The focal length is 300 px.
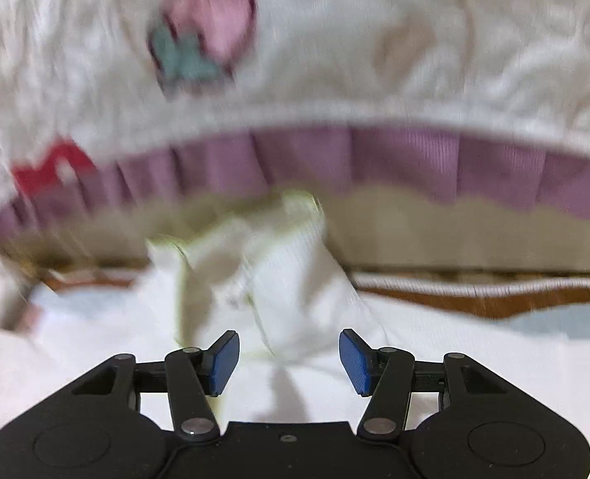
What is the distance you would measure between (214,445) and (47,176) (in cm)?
29.4

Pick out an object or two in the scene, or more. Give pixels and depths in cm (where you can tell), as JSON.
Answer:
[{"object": "raised collar", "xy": [275, 261]}, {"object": "brown-edged mat", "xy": [498, 298], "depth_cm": 18.2}]

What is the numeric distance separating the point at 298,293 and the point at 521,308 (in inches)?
6.53

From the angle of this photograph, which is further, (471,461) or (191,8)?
(191,8)

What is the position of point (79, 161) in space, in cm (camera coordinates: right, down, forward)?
(-18.6, -7.2, 20.8)

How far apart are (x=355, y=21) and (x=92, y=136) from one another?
0.206 metres

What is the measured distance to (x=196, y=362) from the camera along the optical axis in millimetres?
88

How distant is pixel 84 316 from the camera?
24.1cm

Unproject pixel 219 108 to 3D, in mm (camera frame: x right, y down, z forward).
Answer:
(-46, -83, 173)

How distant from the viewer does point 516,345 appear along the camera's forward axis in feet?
0.511

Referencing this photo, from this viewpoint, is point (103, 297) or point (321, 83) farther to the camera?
point (103, 297)

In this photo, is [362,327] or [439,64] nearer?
[439,64]

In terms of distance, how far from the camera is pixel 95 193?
0.241m

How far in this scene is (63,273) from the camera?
0.308 meters

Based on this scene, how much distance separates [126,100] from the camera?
0.173 m

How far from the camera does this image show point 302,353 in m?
0.183

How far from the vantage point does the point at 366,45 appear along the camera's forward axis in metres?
0.133

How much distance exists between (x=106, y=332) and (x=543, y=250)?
38.2 cm
